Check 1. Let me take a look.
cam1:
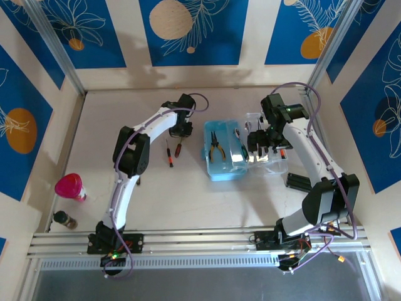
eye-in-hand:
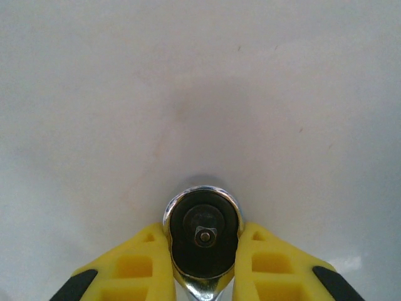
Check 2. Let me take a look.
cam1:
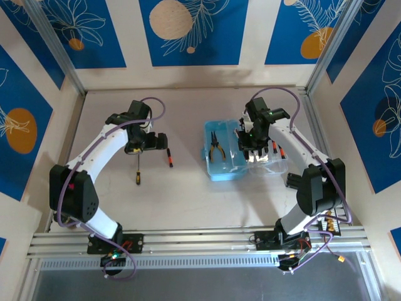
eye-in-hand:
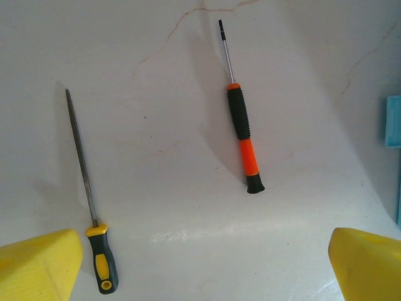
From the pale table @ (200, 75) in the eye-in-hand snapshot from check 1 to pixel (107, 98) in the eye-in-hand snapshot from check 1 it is 3.4 cm.
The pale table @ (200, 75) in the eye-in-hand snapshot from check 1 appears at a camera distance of 8.4 cm.
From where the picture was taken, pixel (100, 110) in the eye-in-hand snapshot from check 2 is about 19.3 cm away.
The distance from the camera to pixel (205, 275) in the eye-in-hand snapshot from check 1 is 7.3 cm.
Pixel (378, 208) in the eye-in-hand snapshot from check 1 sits 9.1 cm from the camera.
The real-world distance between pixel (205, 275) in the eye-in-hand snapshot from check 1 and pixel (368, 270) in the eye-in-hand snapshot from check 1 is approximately 6.8 cm.
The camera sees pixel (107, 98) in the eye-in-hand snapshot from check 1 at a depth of 8.6 cm.
